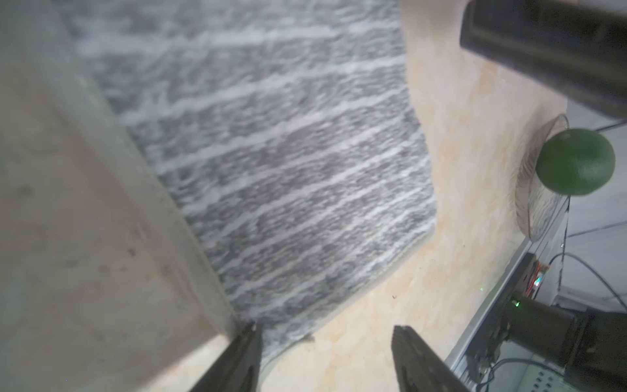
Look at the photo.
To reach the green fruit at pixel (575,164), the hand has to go right.
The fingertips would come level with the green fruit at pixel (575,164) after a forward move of 16.9 centimetres.
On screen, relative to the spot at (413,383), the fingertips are higher.
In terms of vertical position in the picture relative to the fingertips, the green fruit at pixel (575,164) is further up.
